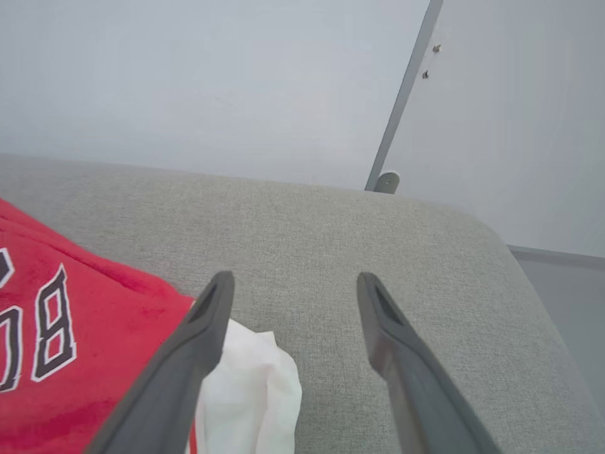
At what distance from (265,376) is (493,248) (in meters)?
0.319

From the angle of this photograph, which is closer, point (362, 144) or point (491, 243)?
point (491, 243)

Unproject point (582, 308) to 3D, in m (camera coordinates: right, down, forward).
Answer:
(0.694, 0.201, 0.778)

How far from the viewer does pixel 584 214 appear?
2.241 ft

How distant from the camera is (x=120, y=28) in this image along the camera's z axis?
39.0cm

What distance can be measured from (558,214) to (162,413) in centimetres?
85.5

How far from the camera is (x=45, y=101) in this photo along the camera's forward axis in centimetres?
45.3

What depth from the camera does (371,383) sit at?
225mm

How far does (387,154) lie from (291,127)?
188 mm

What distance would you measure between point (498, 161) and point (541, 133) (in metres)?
0.077

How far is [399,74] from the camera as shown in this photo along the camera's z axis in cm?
44.7

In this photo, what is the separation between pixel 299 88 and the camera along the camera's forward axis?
45.7cm

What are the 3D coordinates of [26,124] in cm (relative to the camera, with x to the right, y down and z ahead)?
(-45.1, -16.7, 47.6)

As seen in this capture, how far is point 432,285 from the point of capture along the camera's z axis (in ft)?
0.998

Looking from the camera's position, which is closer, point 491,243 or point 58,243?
point 58,243

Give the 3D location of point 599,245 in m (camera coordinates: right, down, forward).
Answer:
(0.721, 0.045, 0.761)

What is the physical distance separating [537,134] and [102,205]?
66.9 centimetres

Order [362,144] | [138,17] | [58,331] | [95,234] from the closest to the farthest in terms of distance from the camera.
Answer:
[58,331] < [95,234] < [138,17] < [362,144]

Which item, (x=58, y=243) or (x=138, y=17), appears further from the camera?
(x=138, y=17)

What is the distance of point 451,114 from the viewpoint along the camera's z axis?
522mm

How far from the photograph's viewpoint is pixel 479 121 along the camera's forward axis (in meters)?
0.530

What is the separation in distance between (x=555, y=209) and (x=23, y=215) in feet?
2.918

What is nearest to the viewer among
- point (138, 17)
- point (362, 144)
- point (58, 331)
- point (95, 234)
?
point (58, 331)
